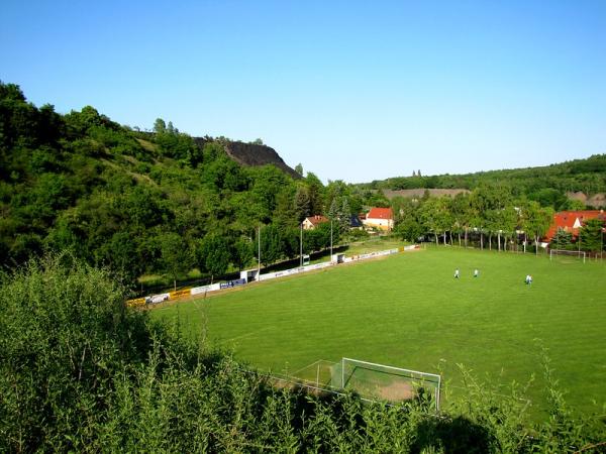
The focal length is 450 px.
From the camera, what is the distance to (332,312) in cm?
3719

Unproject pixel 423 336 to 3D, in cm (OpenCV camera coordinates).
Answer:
(798, 724, 3000)

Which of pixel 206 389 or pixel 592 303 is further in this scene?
pixel 592 303

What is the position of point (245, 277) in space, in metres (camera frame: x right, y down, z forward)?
(-6.42, 5.74, 51.09)

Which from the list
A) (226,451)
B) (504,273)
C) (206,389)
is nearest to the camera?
(226,451)

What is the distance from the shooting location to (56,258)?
1961cm

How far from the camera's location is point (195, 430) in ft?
29.8

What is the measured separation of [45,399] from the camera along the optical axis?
10.5 metres

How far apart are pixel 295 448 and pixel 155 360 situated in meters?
4.40

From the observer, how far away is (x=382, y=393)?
63.6 feet

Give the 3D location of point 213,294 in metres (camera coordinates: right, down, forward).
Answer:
(-8.95, 6.72, 45.44)

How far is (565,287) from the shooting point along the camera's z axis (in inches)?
1786

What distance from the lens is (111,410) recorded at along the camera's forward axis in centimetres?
981

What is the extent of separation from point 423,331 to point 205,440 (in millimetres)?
25049

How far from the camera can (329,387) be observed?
20938mm

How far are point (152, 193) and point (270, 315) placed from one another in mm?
45043

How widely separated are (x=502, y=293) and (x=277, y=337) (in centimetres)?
2479

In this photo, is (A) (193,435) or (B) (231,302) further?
(B) (231,302)

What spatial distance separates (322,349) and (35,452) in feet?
65.6

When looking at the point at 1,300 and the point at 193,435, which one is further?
the point at 1,300

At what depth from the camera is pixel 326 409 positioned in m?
9.23

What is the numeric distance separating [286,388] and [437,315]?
2791 cm

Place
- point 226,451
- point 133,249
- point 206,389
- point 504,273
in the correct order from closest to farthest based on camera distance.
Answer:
point 226,451 < point 206,389 < point 133,249 < point 504,273
